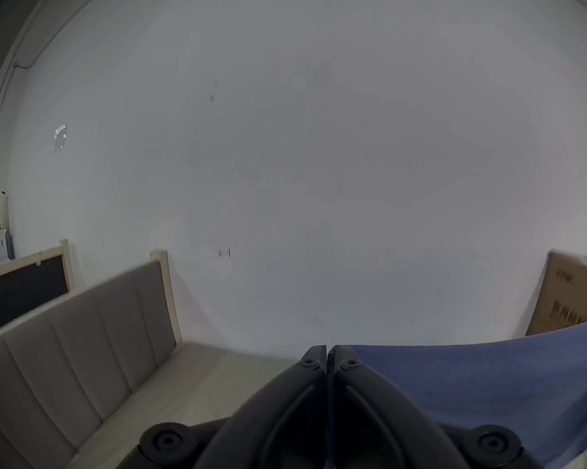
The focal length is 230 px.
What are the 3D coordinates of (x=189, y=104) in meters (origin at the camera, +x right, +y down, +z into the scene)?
(-0.408, -0.488, 0.750)

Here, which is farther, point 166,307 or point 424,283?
point 166,307

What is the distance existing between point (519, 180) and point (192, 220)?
1185 millimetres

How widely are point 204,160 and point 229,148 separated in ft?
0.335

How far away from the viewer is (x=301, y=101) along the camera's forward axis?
0.670 m

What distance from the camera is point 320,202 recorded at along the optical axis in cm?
70.2

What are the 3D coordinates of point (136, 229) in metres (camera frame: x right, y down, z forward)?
(-0.674, -0.031, 0.868)

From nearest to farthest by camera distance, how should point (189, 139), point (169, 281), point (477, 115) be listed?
point (477, 115), point (189, 139), point (169, 281)

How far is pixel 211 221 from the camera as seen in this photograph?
2.579ft

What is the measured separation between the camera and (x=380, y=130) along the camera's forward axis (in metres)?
0.632

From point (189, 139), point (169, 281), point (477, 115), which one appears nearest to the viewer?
point (477, 115)

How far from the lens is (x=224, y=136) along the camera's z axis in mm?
737

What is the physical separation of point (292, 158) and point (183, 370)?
80.9 cm

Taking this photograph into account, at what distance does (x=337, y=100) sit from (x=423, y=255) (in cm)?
56.3

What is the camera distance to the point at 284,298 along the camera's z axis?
0.771 m

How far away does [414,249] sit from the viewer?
66.0 cm

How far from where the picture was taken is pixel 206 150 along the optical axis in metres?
0.757

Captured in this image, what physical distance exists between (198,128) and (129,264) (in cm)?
66.1

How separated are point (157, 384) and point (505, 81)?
5.348ft

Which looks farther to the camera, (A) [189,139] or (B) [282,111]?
(A) [189,139]

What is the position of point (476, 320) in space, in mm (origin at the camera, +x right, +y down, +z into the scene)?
(669, 320, 641)

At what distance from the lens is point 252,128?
714mm
